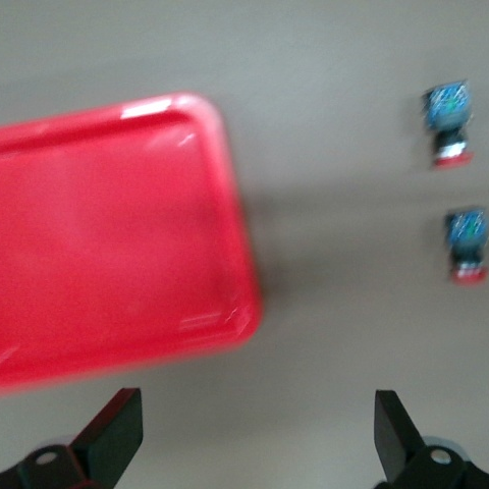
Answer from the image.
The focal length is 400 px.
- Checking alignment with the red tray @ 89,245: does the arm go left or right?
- left
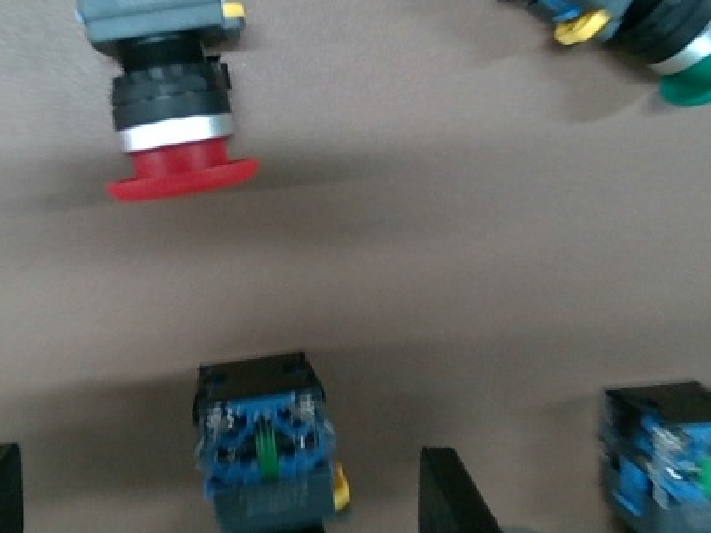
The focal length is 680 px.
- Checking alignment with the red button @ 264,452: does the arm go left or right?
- right
